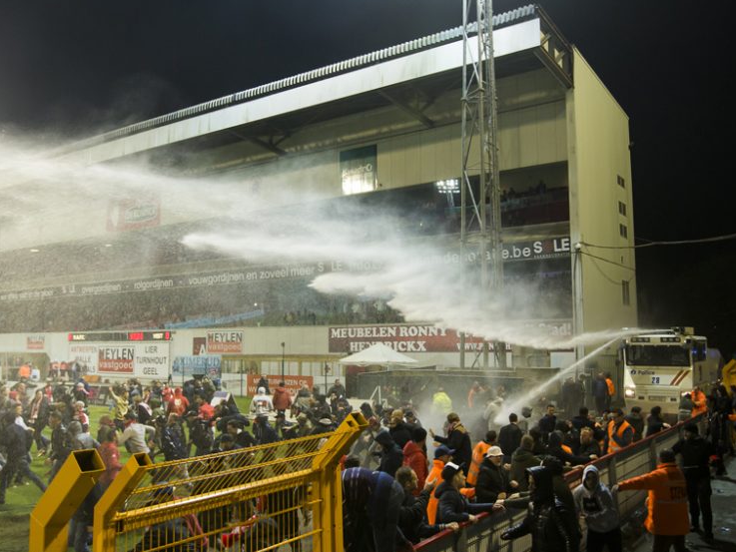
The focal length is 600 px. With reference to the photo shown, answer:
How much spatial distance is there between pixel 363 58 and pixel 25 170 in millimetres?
13333

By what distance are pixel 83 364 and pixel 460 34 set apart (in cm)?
2073

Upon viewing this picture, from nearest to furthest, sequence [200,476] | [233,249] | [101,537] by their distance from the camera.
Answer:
[101,537] < [200,476] < [233,249]

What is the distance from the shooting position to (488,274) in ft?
72.7

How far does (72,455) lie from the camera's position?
213 centimetres

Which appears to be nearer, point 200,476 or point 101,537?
point 101,537

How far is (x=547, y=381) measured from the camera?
50.9 ft

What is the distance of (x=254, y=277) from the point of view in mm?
28288

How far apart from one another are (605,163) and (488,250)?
297 inches

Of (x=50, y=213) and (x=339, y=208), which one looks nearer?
(x=339, y=208)

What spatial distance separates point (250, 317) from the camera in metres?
27.7

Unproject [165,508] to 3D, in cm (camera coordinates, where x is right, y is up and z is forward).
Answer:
(-87, -99, 247)

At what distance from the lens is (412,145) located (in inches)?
992

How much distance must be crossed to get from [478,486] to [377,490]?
6.64 ft

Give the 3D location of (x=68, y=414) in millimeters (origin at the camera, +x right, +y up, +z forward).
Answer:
(-5343, -2474, 10279)

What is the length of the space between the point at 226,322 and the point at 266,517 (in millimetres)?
25444

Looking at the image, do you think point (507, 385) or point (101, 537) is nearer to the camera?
point (101, 537)

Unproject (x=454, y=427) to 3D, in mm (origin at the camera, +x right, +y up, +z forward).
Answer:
(1090, -1916, 7521)

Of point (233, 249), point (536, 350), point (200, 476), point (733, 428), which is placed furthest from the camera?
point (233, 249)

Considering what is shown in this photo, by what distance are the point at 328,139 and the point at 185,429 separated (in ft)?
52.1

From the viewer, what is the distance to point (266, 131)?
92.3ft

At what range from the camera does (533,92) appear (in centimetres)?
2275

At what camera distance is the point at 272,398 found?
15711mm
